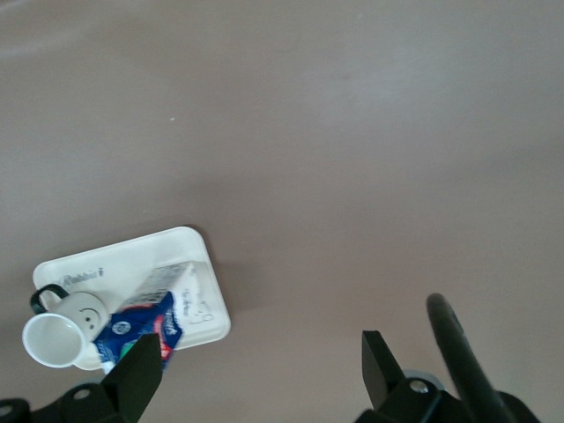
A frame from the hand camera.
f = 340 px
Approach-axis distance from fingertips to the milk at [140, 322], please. I'd say 0.250 meters.
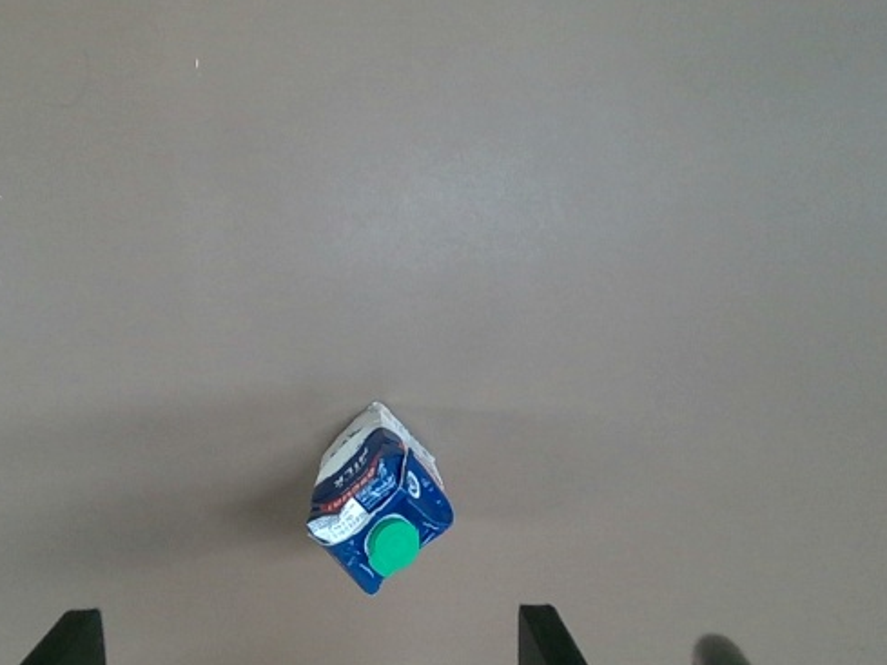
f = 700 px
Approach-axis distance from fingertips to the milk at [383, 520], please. I'd say 0.259 meters.
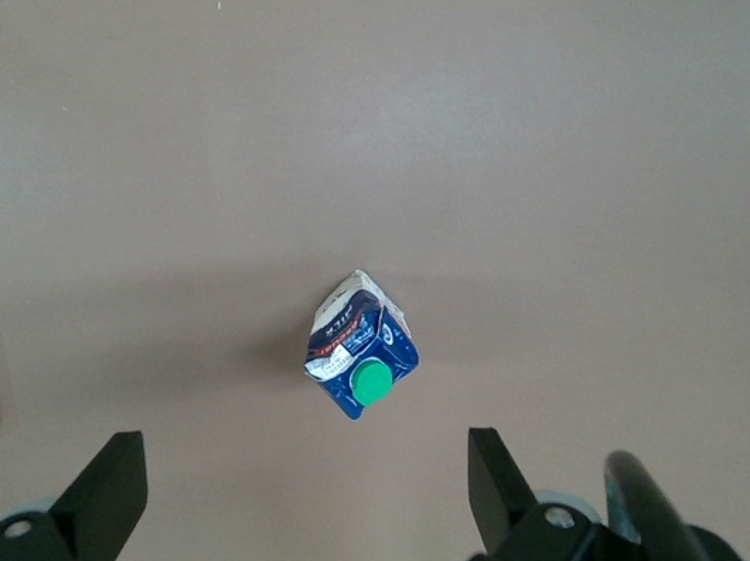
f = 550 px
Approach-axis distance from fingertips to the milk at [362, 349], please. I'd say 0.260 meters.
